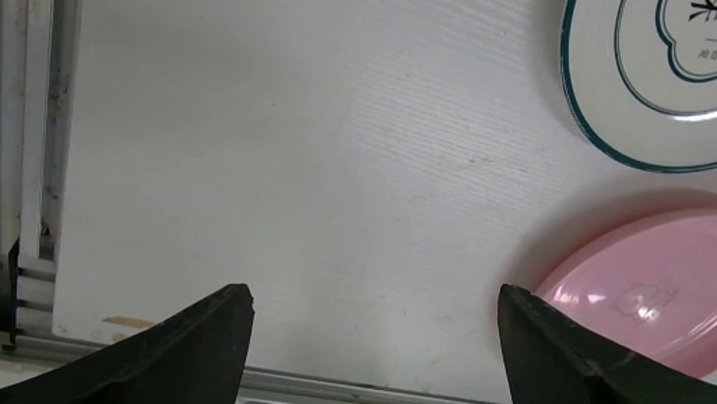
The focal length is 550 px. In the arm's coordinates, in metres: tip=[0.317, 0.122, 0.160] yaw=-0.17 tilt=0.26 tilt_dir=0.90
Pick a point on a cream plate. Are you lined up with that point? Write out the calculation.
Cream plate: pixel (700, 45)
Going straight down, the gripper lands at: (342, 83)
Offset right in the picture: about 0.179 m
Offset up in the picture: about 0.011 m
Picture right, in the arm's axes = (cos(yaw), sin(yaw)) = (cos(-0.17), sin(-0.17)) = (0.986, -0.169)
Picture up, in the arm's axes = (-sin(yaw), cos(yaw)) = (0.169, 0.986)
Move = offset right * picture right + offset up * picture up = 0.179 * (0.986, -0.169) + 0.011 * (0.169, 0.986) = (0.178, -0.019) m
Target = tip + move = (0.317, 0.122) + (0.178, -0.019) = (0.495, 0.103) m
Distance to move = sqrt(0.178^2 + (-0.019)^2) = 0.179 m
Lined up (within 0.02 m)? 0.179 >= 0.02, so no
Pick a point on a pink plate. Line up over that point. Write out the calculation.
Pink plate: pixel (685, 287)
Going straight down, the gripper lands at: (342, 83)
Offset right in the picture: about 0.240 m
Offset up in the picture: about -0.173 m
Picture right, in the arm's axes = (cos(yaw), sin(yaw)) = (cos(-0.17), sin(-0.17)) = (0.986, -0.169)
Picture up, in the arm's axes = (-sin(yaw), cos(yaw)) = (0.169, 0.986)
Move = offset right * picture right + offset up * picture up = 0.240 * (0.986, -0.169) + (-0.173) * (0.169, 0.986) = (0.207, -0.211) m
Target = tip + move = (0.317, 0.122) + (0.207, -0.211) = (0.524, -0.089) m
Distance to move = sqrt(0.207^2 + (-0.211)^2) = 0.296 m
Lined up to begin with (within 0.02 m)? 0.296 >= 0.02, so no
